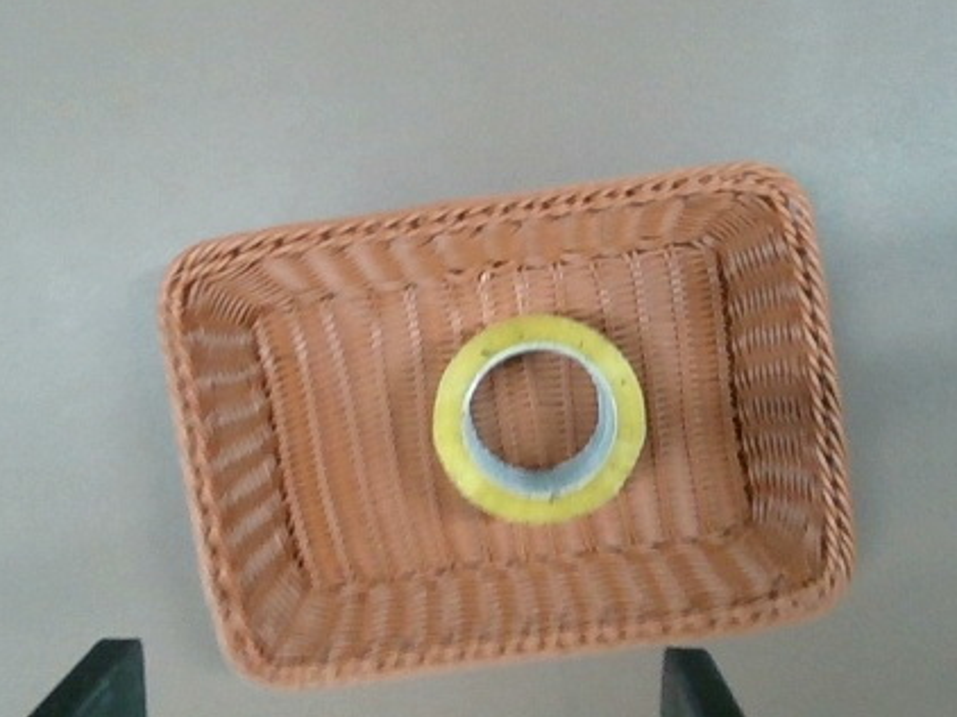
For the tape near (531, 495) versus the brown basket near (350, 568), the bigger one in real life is the brown basket.
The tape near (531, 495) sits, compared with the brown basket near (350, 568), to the right in the photo.
